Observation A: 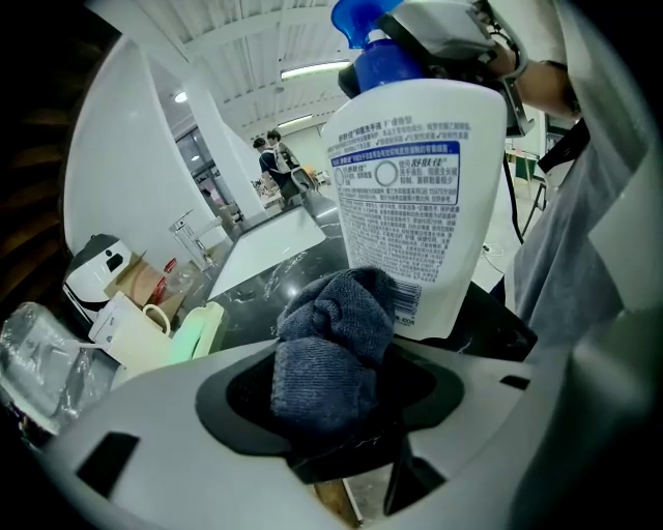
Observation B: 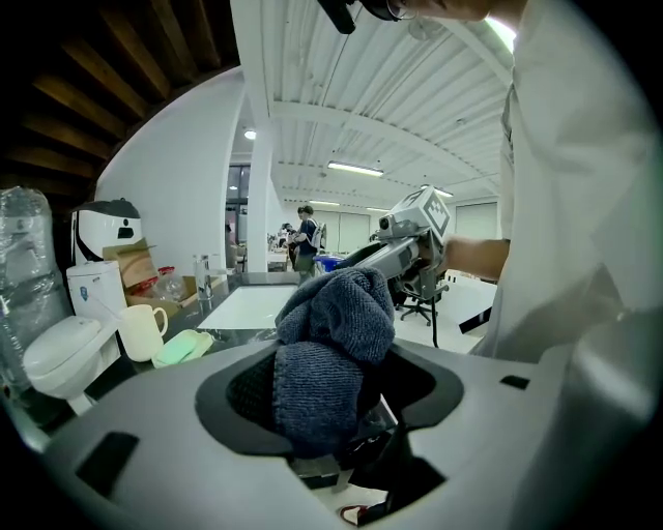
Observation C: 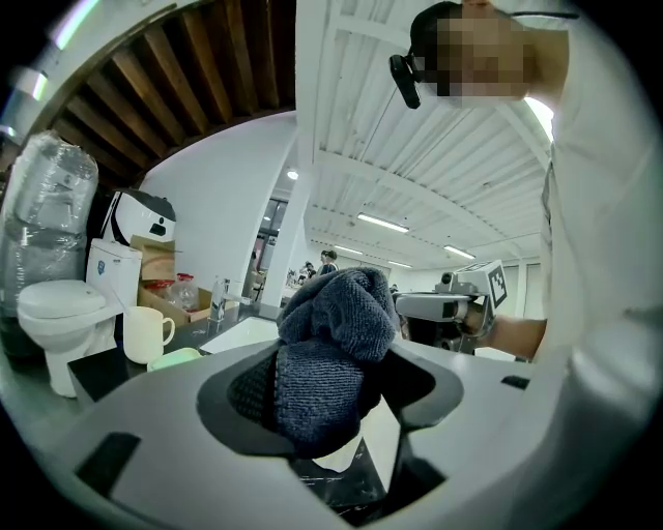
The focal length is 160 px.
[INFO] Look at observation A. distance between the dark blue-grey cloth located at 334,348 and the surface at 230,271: 0.406 m
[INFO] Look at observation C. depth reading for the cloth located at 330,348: 0.076 m
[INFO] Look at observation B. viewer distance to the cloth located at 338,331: 0.076 m
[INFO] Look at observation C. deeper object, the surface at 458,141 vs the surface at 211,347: The surface at 458,141
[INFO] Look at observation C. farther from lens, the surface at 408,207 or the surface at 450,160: The surface at 408,207
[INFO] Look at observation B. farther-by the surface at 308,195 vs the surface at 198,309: 4.307 m
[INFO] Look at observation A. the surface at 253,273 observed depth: 0.294 m
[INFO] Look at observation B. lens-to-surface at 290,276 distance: 0.949 m
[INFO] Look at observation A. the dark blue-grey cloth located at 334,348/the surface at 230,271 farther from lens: The surface at 230,271
